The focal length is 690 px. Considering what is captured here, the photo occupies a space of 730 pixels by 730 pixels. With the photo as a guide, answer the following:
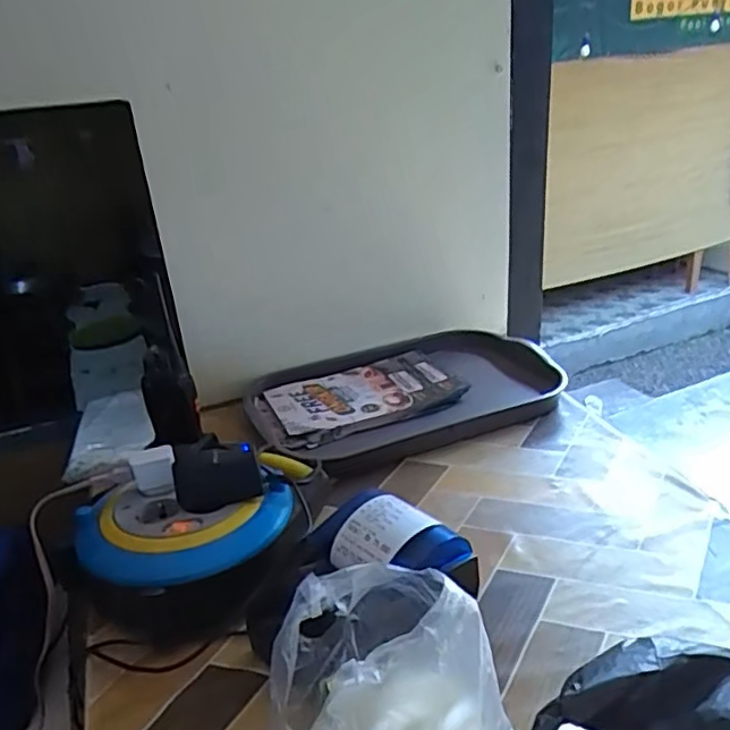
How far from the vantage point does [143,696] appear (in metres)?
0.502

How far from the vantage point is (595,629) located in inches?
21.08

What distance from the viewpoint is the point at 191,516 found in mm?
576

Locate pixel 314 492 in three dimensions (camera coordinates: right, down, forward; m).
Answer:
(-0.046, 0.119, 0.635)

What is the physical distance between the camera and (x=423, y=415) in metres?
0.875

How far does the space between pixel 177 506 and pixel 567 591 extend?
34.3cm

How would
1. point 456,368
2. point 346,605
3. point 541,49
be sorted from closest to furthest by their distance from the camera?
point 346,605, point 456,368, point 541,49

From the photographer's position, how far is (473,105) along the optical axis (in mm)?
983

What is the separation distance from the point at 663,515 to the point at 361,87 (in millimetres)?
551

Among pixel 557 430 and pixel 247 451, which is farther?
pixel 557 430

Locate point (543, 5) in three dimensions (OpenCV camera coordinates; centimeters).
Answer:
(27.8, -55.7, 108.1)

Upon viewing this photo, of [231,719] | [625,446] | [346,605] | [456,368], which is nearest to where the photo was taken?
[346,605]

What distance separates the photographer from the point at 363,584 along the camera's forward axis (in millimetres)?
419

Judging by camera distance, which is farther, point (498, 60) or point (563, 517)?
point (498, 60)

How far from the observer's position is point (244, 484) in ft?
1.922

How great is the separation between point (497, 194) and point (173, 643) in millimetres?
812

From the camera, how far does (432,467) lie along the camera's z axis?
0.769 meters

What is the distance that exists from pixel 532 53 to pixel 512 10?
0.087m

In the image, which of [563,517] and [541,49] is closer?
[563,517]

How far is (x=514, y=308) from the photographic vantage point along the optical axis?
115.3 cm

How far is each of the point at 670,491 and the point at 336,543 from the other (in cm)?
38.4

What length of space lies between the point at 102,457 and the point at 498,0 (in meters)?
0.852

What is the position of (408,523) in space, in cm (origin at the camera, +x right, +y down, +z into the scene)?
(3.4, 12.2, 52.2)
